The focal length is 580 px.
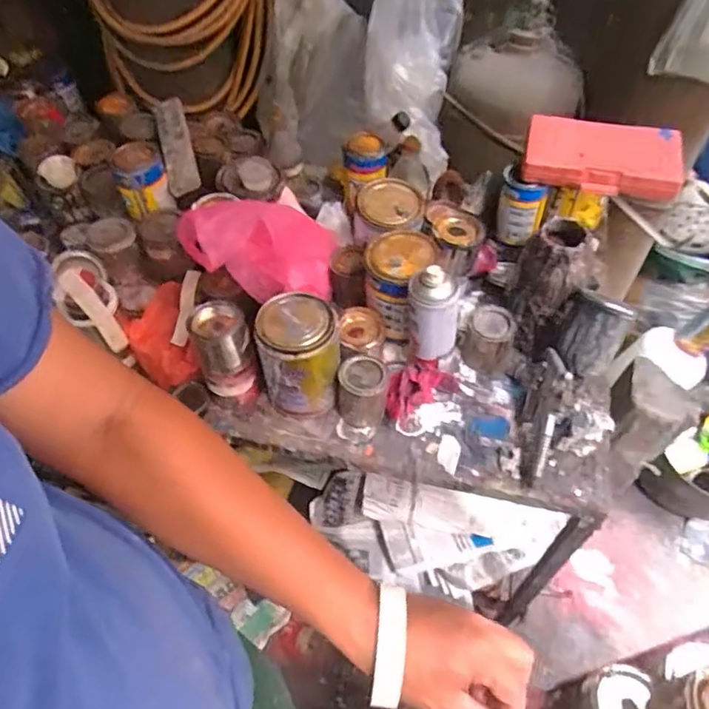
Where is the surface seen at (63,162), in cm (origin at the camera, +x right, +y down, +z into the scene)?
(-45.5, -30.0, 90.8)

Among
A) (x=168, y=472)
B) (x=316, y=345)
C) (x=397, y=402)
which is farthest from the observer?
(x=397, y=402)

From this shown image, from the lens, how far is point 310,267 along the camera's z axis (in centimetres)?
81.6

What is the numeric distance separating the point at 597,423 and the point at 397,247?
1.186 feet

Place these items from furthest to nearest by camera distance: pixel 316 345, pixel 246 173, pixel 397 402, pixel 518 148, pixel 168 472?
pixel 518 148 → pixel 246 173 → pixel 397 402 → pixel 316 345 → pixel 168 472

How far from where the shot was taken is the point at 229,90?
4.464 feet

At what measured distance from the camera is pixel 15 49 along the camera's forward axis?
1437 mm

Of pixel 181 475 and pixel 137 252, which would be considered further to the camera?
pixel 137 252

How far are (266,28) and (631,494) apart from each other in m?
1.41

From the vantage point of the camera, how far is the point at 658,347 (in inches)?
50.65

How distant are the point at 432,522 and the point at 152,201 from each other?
0.77 m

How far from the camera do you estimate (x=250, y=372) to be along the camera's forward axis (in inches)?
31.06

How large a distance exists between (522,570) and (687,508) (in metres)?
0.62

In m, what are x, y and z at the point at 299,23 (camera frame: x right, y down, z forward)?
(-0.111, -0.669, 1.174)

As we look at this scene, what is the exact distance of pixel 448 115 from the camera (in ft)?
3.75

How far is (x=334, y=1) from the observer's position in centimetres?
113.2

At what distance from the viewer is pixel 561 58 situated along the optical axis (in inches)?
42.37

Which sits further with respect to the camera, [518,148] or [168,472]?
[518,148]

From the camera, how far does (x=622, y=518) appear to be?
4.804 ft

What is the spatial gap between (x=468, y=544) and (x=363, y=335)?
0.55 metres

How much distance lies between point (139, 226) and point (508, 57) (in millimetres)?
718

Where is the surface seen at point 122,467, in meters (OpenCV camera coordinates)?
(-0.157, 0.076, 0.393)

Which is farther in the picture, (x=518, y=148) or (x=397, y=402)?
(x=518, y=148)
